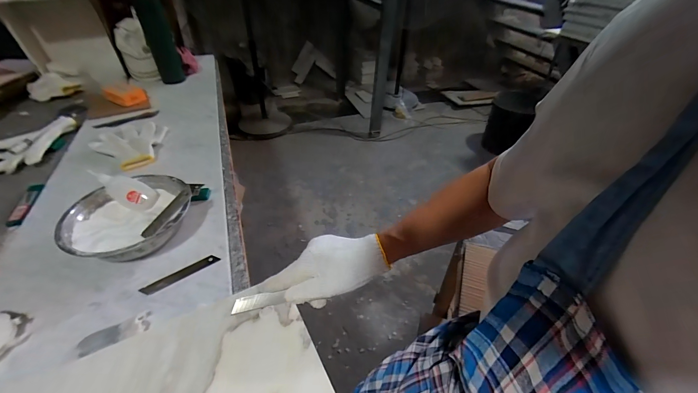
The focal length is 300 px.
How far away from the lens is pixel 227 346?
1.097 feet

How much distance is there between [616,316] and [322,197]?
1.647 metres

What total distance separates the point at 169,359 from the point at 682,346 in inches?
15.84

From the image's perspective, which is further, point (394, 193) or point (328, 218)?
point (394, 193)

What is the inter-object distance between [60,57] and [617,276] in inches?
53.34

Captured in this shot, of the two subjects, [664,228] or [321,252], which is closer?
[664,228]

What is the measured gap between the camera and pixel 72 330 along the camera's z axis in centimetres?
35.2

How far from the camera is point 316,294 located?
35.3cm

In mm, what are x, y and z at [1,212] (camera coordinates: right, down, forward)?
(-608, 27, 518)

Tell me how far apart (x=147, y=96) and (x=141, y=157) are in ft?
1.184

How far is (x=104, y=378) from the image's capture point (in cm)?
30.8

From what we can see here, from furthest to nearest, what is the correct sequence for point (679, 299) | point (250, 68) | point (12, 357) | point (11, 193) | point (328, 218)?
1. point (250, 68)
2. point (328, 218)
3. point (11, 193)
4. point (12, 357)
5. point (679, 299)

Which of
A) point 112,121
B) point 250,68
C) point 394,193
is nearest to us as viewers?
point 112,121

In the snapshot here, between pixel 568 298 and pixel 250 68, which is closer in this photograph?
pixel 568 298

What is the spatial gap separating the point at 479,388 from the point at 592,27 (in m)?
2.169

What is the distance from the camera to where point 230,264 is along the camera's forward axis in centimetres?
43.4

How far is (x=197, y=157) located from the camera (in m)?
0.635

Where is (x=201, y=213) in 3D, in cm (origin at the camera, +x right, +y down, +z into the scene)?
(-24.8, 2.9, 49.9)

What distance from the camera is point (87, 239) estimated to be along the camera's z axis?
41.7 centimetres

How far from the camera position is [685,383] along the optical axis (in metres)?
0.111

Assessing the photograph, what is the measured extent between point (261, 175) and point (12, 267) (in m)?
1.437

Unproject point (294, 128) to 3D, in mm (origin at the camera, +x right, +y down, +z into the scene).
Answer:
(-455, -562, 2451)

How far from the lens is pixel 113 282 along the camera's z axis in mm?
399
